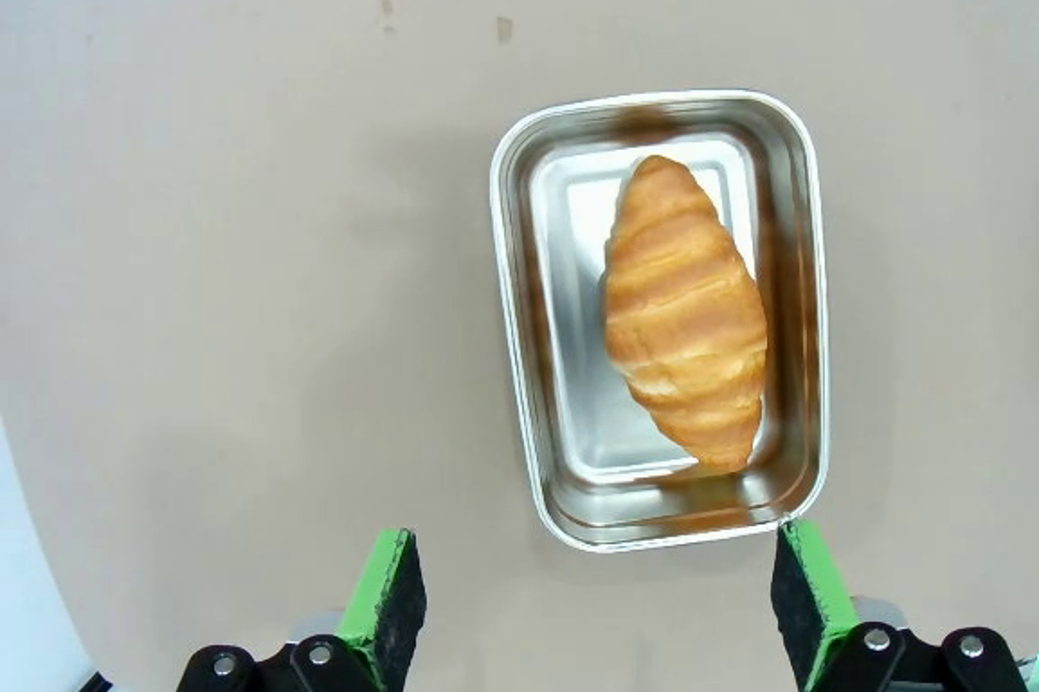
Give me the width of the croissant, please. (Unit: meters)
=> Close to 0.067 m.
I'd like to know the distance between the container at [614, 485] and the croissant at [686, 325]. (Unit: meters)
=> The distance is about 0.103 m.
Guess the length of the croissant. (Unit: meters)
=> I'd guess 0.125 m.
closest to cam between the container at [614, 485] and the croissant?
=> It looks like the croissant is nearer.
